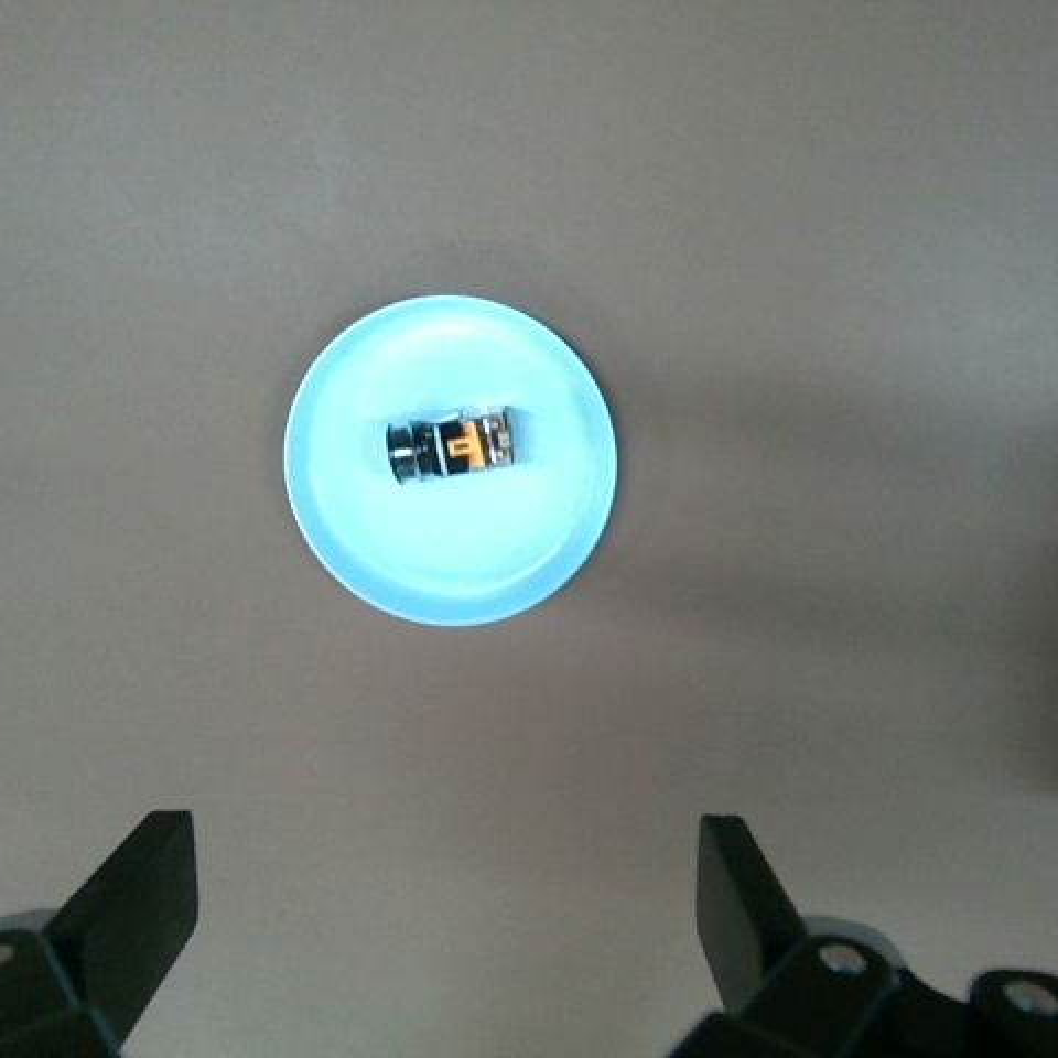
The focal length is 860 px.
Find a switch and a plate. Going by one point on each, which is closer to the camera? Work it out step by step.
Switch: pixel (450, 446), depth ≈ 45.8 cm
Plate: pixel (450, 569), depth ≈ 50.7 cm
Comparison: 45.8 < 50.7
Closer to the camera: switch
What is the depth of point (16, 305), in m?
0.482
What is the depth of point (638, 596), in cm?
51.0
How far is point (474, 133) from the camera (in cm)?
44.8
